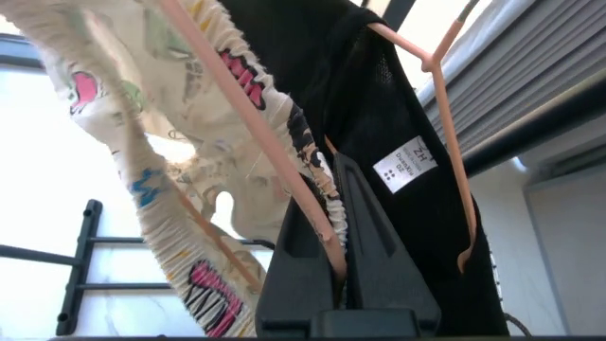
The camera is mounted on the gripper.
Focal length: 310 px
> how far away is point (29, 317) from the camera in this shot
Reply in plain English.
The depth of point (29, 317) is 32.9in.
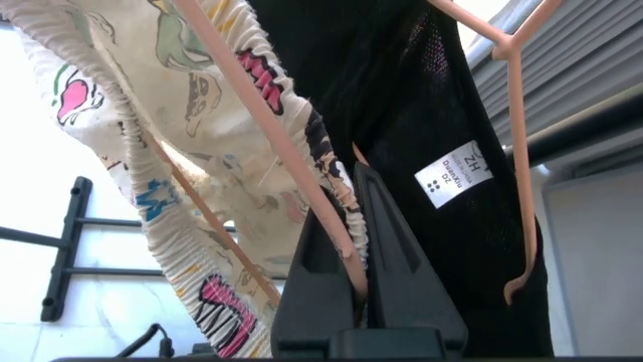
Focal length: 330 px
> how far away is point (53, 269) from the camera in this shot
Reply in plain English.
The depth of point (53, 269) is 33.3in.
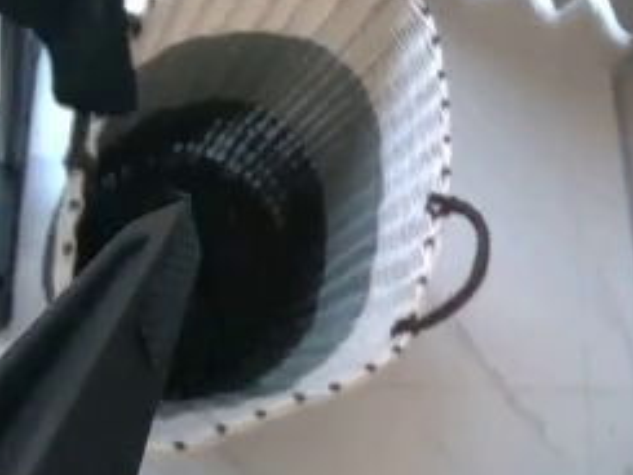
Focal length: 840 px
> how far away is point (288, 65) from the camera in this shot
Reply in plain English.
The depth of point (288, 65) is 37.7in.
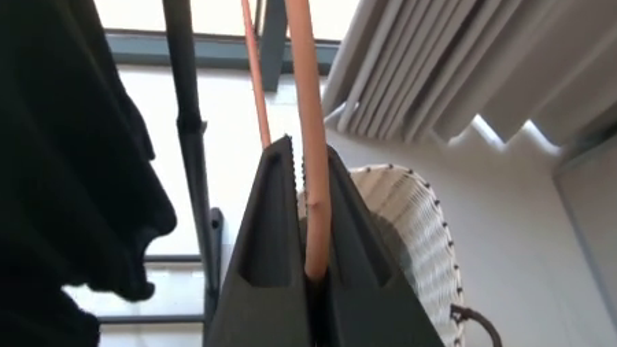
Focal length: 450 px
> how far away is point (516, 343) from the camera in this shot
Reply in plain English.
The depth of point (516, 343) is 42.5in.
